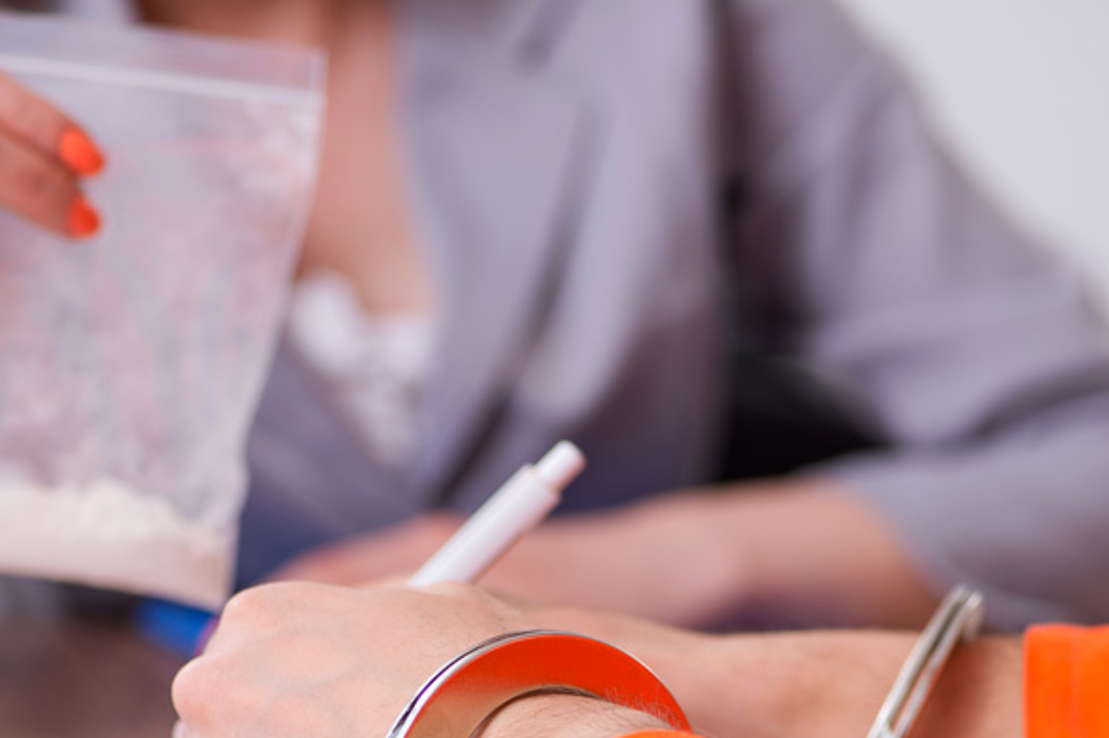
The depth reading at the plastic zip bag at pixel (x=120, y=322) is 64.9 cm.
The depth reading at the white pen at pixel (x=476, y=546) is 55.9 cm.
